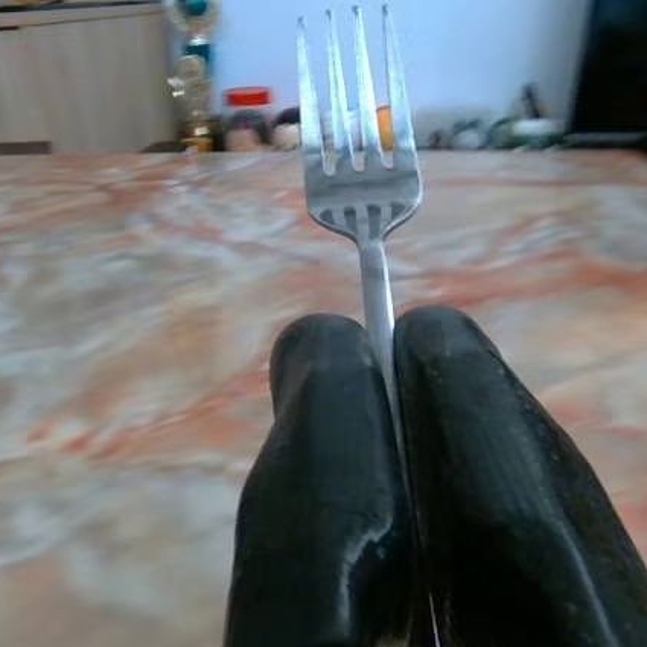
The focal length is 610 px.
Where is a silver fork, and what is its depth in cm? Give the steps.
Location: (361, 197)
Edge pixels: (317, 221), (413, 211)
Span in pixels = sqrt((413 - 317)**2 + (221 - 211)**2) = 97 px
True span ~ 2.0 cm
Depth = focal length * true span / span in pixels = 610 * 2.0 / 97 = 12.6 cm
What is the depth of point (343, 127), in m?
0.133
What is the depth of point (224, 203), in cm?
61.5
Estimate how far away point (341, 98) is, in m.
0.138
